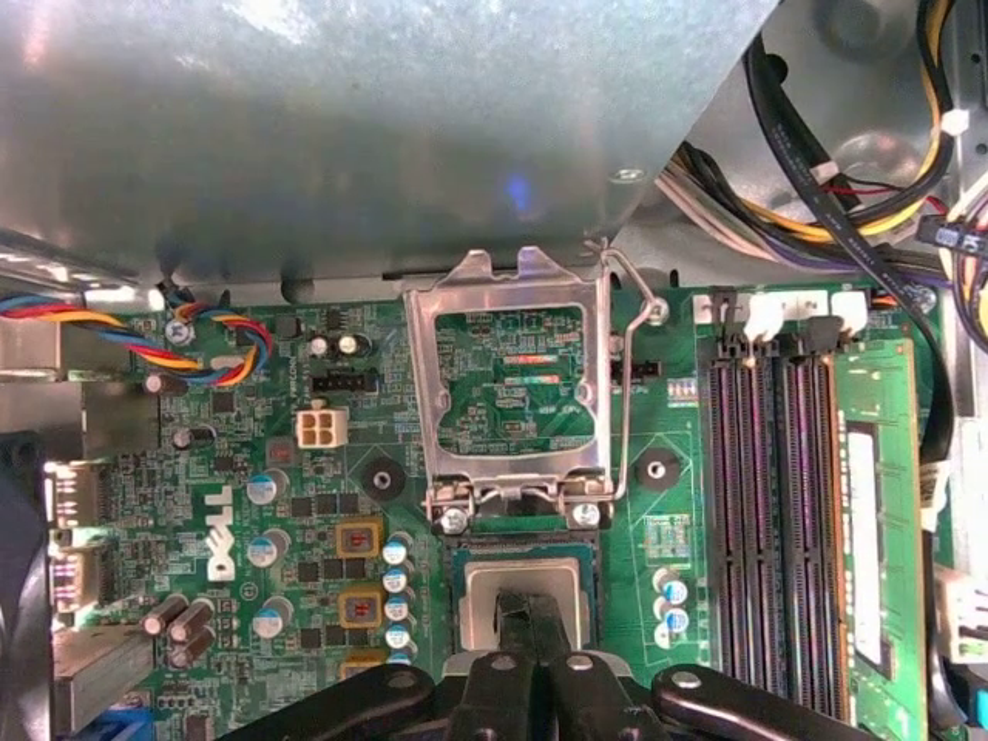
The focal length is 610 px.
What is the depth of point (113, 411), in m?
0.15
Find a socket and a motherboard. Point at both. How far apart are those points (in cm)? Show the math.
Socket: at (454, 607), depth ≈ 16.5 cm
Motherboard: at (680, 542), depth ≈ 16.8 cm
Offset in the image plane ≈ 6.4 cm
Depth offset = 16.8 − 16.5 = 0.3 cm
Distance = √(offset in the image plane² + depth offset²) = √(6.4² + 0.3²) = 6.4 cm
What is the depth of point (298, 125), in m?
0.08
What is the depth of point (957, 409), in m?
0.18
